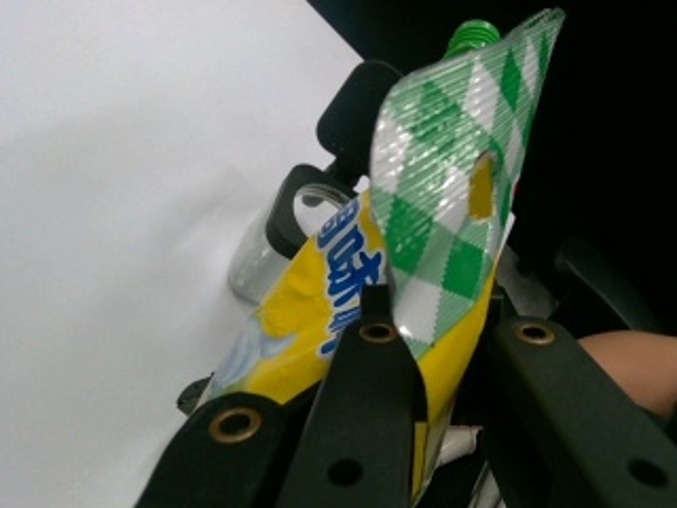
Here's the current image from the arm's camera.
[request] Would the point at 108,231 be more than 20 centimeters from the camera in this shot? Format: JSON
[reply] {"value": true}
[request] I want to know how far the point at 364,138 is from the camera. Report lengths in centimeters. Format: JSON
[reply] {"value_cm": 31.8}
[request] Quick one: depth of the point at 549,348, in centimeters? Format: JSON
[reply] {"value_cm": 6.8}
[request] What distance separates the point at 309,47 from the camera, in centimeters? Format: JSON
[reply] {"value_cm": 54.3}
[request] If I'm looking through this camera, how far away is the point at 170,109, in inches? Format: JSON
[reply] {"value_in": 15.3}
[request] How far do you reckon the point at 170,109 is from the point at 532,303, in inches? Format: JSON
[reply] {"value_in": 60.7}
